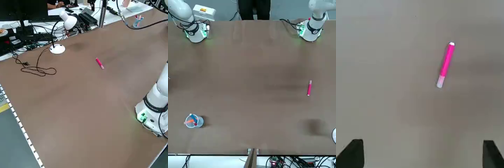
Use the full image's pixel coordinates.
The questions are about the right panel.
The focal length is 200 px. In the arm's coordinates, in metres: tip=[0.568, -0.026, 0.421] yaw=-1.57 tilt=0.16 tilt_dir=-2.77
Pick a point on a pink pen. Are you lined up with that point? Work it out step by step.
Pink pen: pixel (445, 65)
Going straight down, the gripper lands at: (425, 53)
Offset right in the picture ~ 0.055 m
Offset up in the picture ~ -0.031 m
Picture right, in the arm's axes = (cos(yaw), sin(yaw)) = (cos(-1.57), sin(-1.57)) = (0.001, -1.000)
Picture up, in the arm's axes = (-sin(yaw), cos(yaw)) = (1.000, 0.001)
Move = offset right * picture right + offset up * picture up = 0.055 * (0.001, -1.000) + (-0.031) * (1.000, 0.001) = (-0.031, -0.055) m
New position = tip + move = (0.568, -0.026) + (-0.031, -0.055) = (0.537, -0.081) m
Distance to move = sqrt((-0.031)**2 + (-0.055)**2) = 0.063 m
Lined up (within 0.02 m)? 0.063 >= 0.02, so no
